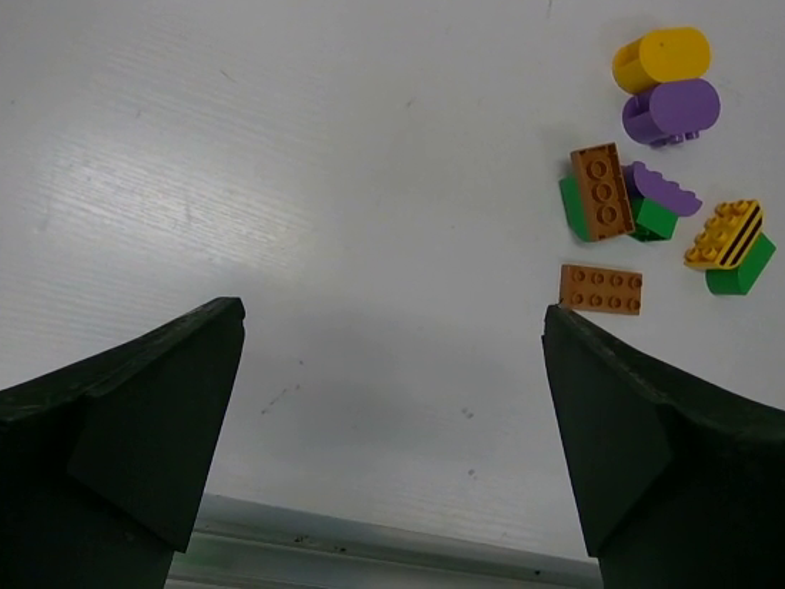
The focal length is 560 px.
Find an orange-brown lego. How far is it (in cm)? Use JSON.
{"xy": [604, 290], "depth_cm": 40.5}
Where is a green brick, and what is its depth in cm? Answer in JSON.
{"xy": [737, 281], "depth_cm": 41.2}
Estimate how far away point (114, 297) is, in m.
0.321
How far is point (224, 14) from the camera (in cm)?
34.3
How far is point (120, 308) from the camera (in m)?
0.321
